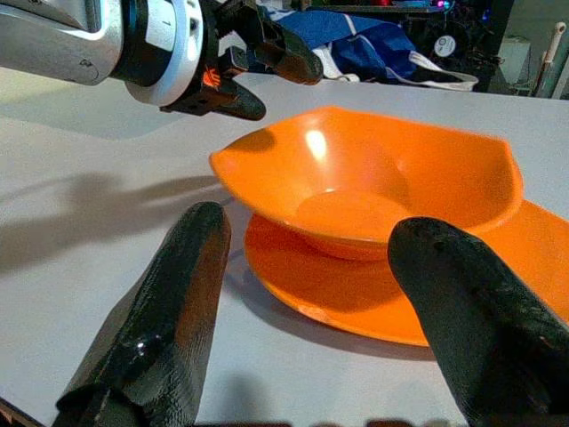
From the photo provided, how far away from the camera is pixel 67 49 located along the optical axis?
0.165 metres

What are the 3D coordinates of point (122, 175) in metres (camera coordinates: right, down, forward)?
(-0.165, -0.035, 0.368)

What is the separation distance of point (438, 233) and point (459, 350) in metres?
0.026

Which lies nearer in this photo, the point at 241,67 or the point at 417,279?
the point at 417,279

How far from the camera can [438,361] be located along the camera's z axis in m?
0.083

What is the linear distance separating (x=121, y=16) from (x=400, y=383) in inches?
8.61

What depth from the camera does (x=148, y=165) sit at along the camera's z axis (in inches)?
15.39

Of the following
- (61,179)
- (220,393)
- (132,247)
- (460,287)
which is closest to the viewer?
(460,287)

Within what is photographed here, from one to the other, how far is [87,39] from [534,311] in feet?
0.639

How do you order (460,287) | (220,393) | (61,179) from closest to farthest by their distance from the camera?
(460,287), (220,393), (61,179)

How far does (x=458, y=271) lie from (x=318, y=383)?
12.1 centimetres

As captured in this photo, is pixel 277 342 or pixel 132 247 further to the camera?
pixel 132 247

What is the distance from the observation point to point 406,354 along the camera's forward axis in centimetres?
18.1

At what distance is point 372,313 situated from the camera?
195mm

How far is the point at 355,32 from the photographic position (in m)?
0.809

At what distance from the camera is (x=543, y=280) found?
21.6 centimetres

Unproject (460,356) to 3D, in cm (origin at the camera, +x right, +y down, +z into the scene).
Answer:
(3.5, 2.9, 7.1)

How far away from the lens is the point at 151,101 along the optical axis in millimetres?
211

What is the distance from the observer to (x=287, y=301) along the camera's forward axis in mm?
202

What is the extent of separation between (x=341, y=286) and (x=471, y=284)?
0.149 meters

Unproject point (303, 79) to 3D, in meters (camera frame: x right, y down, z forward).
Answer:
(0.014, -0.090, 0.249)

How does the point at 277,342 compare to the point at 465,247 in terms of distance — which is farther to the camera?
the point at 277,342
